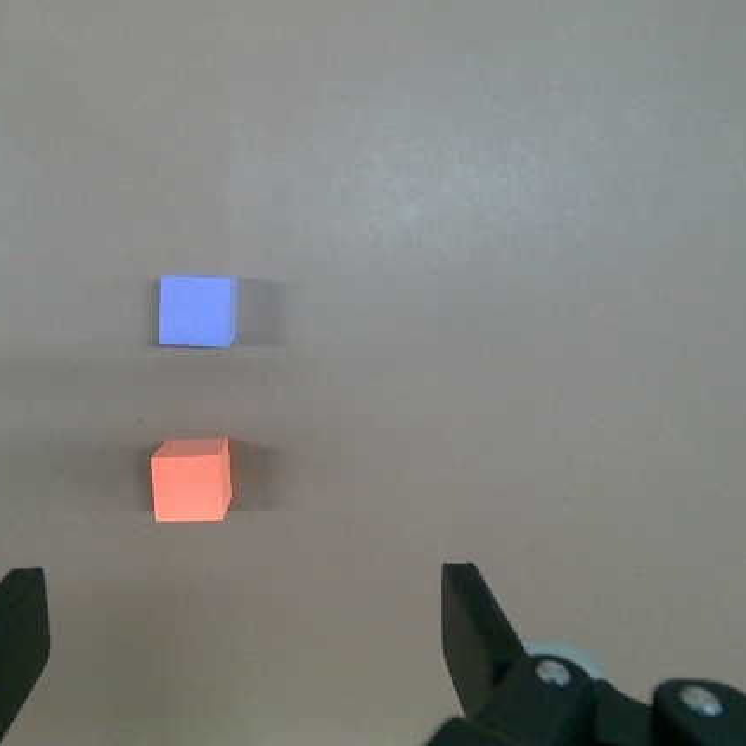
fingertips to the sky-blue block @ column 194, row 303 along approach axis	426 mm
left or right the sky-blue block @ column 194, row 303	left
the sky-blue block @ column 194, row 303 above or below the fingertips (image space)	above
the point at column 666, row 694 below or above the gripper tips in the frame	below
